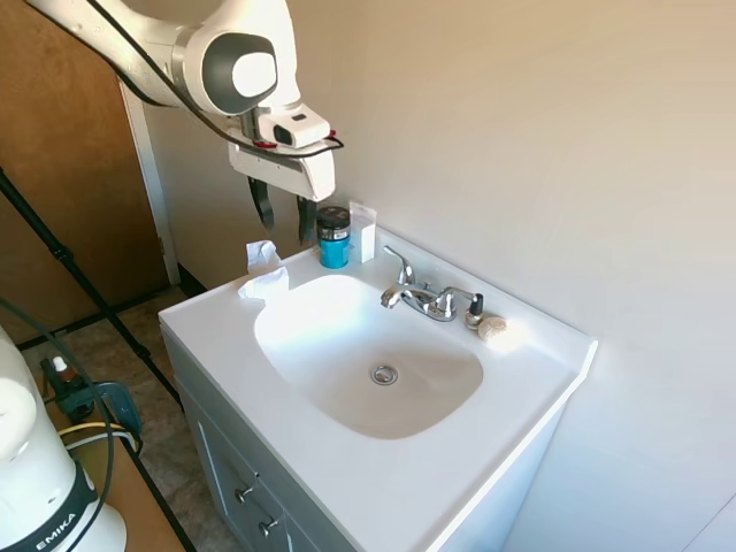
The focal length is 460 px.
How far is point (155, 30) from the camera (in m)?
0.523
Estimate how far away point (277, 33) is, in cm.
55.5
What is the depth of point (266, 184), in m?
0.734
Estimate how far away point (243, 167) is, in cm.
71.6
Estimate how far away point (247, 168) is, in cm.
70.9
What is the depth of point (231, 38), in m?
0.493
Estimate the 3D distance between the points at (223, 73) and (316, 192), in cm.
19.3
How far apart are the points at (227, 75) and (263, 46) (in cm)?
6.3
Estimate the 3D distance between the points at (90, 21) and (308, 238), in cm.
38.0
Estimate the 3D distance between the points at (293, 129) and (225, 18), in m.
0.142
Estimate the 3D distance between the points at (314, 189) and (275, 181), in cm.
8.5
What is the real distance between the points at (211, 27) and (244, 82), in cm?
6.6
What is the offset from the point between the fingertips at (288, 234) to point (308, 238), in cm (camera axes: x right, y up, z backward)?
3.8, -1.0, 2.9
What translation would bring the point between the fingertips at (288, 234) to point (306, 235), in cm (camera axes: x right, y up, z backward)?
3.6, -0.5, 3.9
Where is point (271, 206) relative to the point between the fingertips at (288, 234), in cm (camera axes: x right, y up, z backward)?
-2.8, 4.6, -0.4
